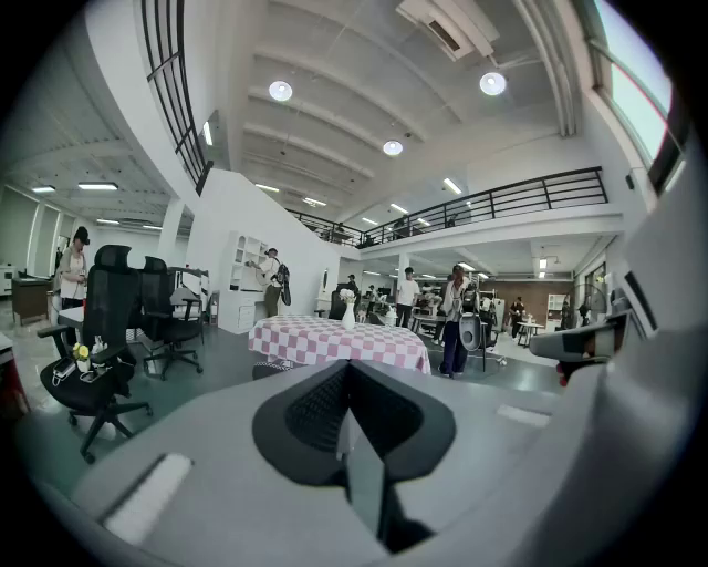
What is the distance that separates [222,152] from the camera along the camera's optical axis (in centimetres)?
368.3

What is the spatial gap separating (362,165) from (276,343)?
268.79 inches

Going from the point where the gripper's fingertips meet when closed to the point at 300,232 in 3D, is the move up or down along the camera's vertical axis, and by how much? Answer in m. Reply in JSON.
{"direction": "up", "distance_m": 1.327}

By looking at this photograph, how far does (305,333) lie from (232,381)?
114.4 cm

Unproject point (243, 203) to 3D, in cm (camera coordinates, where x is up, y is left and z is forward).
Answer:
(182.7, 248.7, 332.9)

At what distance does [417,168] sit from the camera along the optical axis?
466.8 cm

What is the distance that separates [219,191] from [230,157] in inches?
88.04

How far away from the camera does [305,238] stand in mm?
4208

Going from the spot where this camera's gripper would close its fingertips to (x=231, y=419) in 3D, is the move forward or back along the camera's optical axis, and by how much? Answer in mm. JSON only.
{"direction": "back", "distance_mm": 66}

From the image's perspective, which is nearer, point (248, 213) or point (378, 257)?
point (248, 213)

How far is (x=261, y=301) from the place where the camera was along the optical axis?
3409mm

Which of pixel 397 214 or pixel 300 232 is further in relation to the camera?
pixel 397 214

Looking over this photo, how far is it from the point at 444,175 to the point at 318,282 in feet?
15.933

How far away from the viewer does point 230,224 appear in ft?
10.352

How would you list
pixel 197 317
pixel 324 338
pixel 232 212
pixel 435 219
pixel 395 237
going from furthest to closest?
pixel 395 237
pixel 435 219
pixel 232 212
pixel 197 317
pixel 324 338

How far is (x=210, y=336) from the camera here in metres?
2.240

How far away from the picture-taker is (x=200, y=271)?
239.5cm

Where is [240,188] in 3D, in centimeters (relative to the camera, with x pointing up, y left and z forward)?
(222.7, 263.7, 330.6)

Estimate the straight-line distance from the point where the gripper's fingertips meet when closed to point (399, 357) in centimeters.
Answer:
97.8

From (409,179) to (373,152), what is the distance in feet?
5.704

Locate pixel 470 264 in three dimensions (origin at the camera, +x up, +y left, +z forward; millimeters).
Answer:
(589, -4257, 5108)

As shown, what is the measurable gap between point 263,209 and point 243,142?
3.594 m

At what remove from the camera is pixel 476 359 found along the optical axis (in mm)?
2550

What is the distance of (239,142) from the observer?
397.1 centimetres

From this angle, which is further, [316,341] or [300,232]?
[300,232]

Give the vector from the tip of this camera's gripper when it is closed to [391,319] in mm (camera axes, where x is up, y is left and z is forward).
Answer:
(-291, -358, 1324)

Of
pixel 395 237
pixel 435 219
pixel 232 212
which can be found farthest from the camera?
pixel 395 237
